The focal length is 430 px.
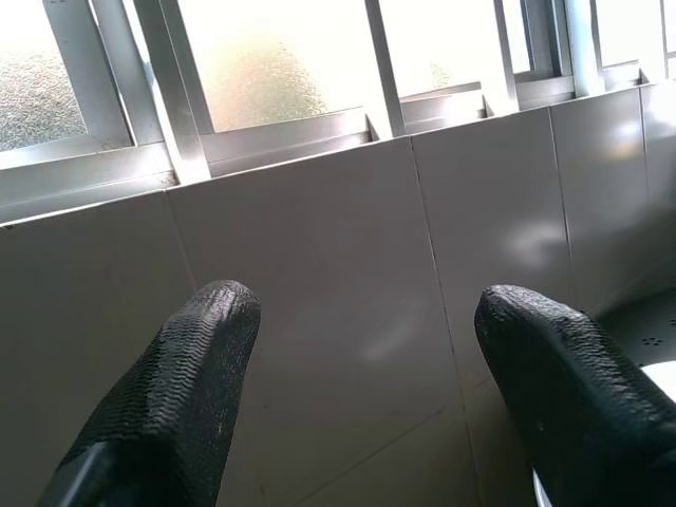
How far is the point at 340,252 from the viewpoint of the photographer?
32.8 cm

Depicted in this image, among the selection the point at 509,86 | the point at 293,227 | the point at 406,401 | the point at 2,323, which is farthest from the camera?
the point at 509,86

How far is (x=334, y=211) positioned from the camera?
322mm

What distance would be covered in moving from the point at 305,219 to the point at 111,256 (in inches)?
5.00

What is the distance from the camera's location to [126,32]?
317 mm

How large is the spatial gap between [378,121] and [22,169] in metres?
0.29

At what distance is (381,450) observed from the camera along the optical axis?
0.36 metres

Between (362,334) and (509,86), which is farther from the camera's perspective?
(509,86)

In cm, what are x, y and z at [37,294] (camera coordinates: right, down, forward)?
(-16.2, 2.2, 22.8)

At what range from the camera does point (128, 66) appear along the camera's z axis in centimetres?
32.1

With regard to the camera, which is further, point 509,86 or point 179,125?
point 509,86

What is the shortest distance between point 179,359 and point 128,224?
8.26 inches

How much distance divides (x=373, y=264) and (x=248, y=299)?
10.06 inches

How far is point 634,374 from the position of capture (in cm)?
6.2

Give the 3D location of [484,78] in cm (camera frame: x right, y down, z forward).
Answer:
(17.1, -20.8, 51.2)

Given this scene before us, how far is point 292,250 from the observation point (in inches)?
12.02

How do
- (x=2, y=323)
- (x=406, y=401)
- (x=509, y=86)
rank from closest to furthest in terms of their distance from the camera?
(x=2, y=323) < (x=406, y=401) < (x=509, y=86)

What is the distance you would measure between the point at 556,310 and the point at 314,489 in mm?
310

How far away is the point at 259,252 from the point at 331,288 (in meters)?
0.06

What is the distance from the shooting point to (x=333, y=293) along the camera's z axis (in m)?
0.33

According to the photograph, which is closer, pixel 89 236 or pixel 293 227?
pixel 89 236

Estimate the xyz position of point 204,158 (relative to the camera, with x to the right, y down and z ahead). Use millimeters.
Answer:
(-104, -71, 328)

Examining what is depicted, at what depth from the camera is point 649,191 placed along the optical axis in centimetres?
57.8
